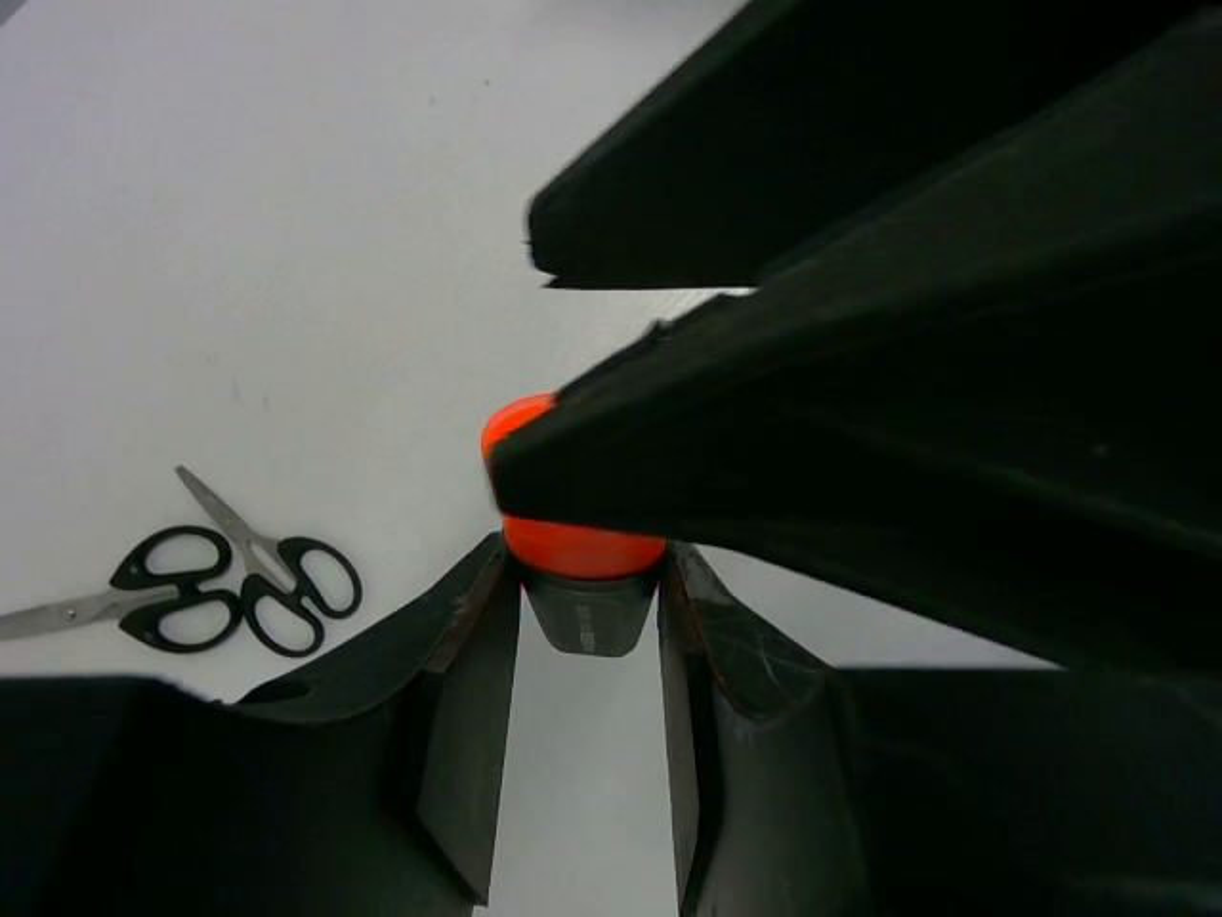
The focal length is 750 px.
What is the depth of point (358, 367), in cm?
38.3
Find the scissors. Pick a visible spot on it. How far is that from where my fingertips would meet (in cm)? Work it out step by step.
Where the fingertips would meet: at (586, 551), depth ≈ 14.9 cm
Scissors: at (281, 568), depth ≈ 38.0 cm
Forward = object depth − fingertip depth = 38.0 − 14.9 = 23.1 cm
Right of the fingertips ≈ -16.5 cm
Down from the fingertips ≈ 3.5 cm
Straight-line distance = √(forward² + right² + down²) = √(23.1² + (-16.5)² + 3.5²) = 28.6 cm
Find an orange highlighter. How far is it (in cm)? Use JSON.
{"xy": [587, 577], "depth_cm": 12.7}
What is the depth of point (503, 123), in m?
0.39
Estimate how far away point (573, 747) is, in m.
0.38
